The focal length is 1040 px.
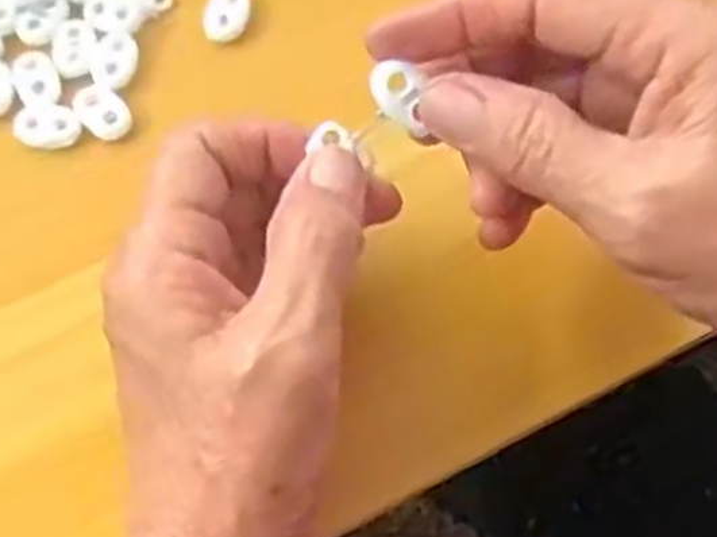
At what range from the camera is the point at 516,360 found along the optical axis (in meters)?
0.321

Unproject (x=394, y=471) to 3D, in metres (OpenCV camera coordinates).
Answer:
(0.011, 0.060, 0.308)

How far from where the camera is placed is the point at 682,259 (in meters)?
0.244

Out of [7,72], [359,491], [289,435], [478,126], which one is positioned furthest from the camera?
[7,72]

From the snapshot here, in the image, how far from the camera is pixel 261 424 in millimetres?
239

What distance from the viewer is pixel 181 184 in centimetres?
26.6

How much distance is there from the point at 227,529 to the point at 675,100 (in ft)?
0.479

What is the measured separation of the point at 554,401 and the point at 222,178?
0.120 meters

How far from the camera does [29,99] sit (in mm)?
355

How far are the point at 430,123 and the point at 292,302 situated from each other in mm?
65

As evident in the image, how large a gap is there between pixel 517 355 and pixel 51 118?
0.575 ft

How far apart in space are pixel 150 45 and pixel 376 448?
0.165 m

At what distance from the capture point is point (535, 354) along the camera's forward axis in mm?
321

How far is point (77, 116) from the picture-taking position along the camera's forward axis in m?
0.351

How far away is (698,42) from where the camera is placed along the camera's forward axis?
245mm

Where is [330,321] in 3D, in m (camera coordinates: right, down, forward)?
(-0.007, 0.013, 0.248)

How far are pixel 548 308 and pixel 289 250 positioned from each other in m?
0.105

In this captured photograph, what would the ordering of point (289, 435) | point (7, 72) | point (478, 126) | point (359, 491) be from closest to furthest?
point (289, 435), point (478, 126), point (359, 491), point (7, 72)

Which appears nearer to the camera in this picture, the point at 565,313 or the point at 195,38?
the point at 565,313

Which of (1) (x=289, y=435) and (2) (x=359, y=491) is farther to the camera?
(2) (x=359, y=491)

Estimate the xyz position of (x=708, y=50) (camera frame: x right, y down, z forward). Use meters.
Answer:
(0.080, -0.050, 0.244)

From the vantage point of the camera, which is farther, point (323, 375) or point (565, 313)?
point (565, 313)

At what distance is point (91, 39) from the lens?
0.366 m
